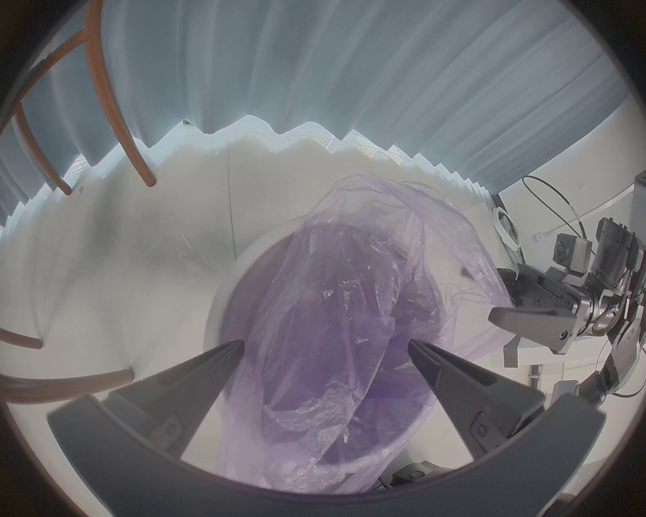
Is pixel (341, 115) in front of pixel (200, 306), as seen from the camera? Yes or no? no
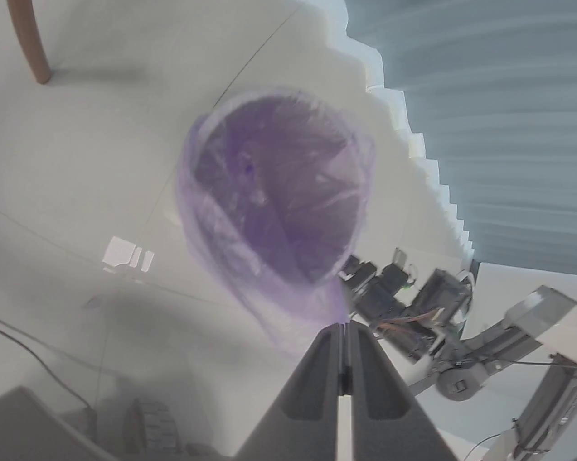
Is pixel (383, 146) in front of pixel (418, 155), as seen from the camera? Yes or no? yes
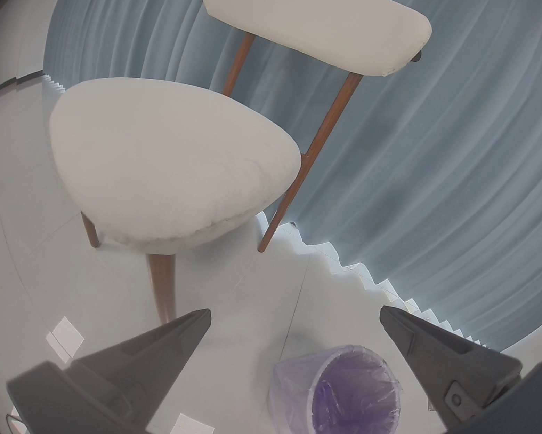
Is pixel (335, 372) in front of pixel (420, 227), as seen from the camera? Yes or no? yes
